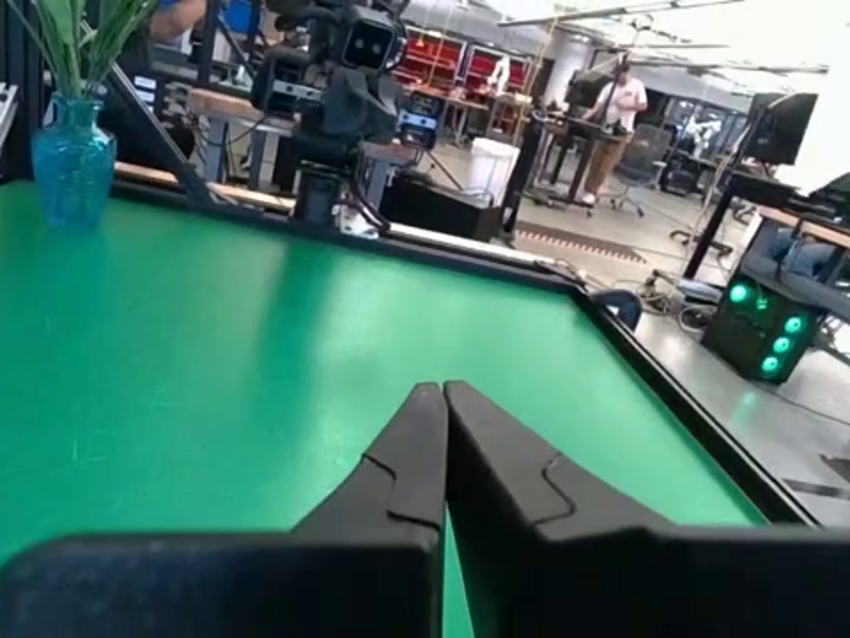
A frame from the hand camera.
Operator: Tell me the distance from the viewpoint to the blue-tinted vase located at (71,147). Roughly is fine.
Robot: around 56 cm
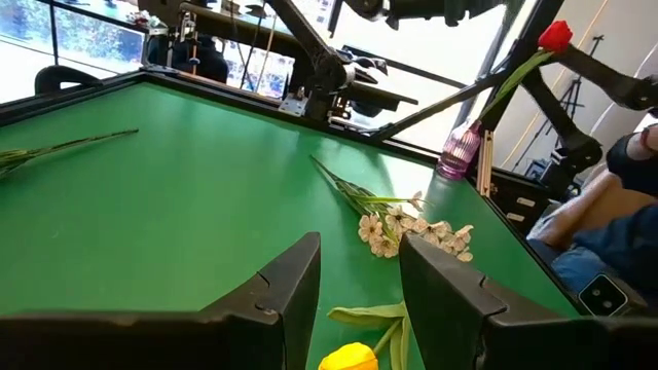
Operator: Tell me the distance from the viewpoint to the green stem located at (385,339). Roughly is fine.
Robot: around 28 cm
